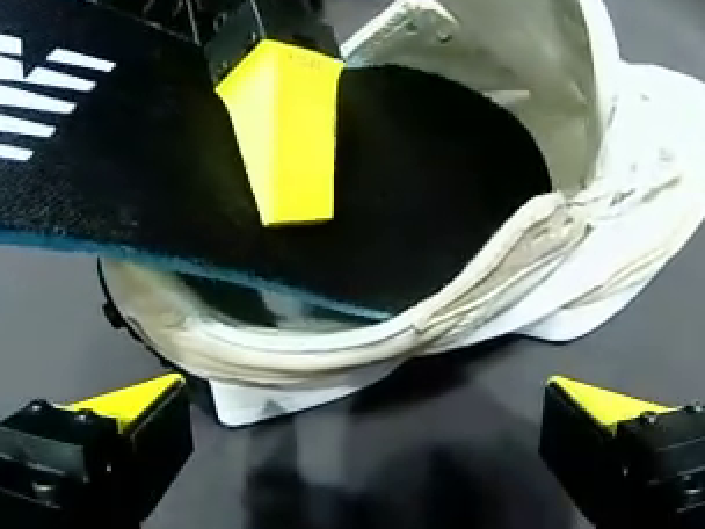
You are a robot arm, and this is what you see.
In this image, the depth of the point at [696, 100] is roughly 0.177 m.
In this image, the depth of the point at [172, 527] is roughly 0.184 m.
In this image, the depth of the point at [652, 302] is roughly 0.210 m.
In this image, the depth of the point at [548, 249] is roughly 0.132 m.
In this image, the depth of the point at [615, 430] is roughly 0.076 m.
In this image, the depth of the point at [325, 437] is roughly 0.198 m.
